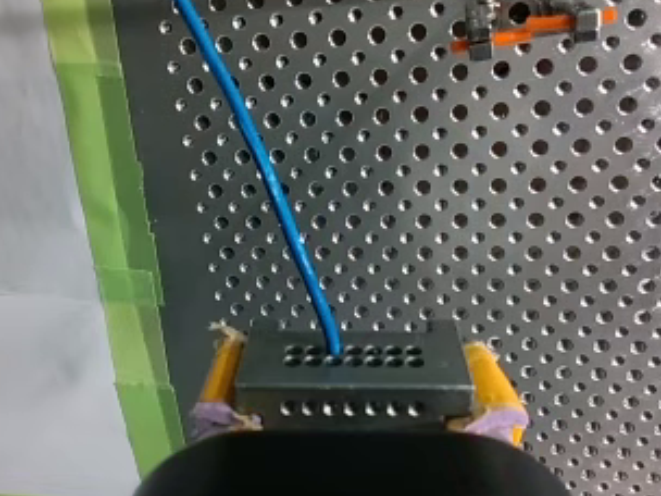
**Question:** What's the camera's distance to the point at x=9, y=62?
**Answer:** Approx. 37.7 cm.

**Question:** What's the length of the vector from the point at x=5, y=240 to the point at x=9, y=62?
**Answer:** Approx. 12.0 cm.

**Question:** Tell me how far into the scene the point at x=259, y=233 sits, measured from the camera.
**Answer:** Approx. 38.9 cm.

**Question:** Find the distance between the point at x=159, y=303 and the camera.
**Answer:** Approx. 42.5 cm.

